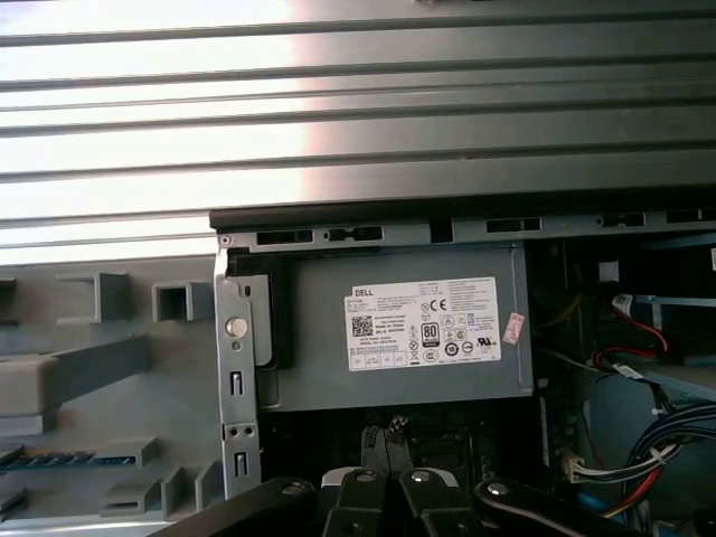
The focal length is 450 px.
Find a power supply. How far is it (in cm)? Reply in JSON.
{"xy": [403, 337], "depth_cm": 22.3}
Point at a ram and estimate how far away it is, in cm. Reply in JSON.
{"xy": [50, 459], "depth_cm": 35.8}
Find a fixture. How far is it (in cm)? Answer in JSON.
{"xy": [91, 370], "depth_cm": 28.4}
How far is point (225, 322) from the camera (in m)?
0.208
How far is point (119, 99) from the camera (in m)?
0.383
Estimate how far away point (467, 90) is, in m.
0.389
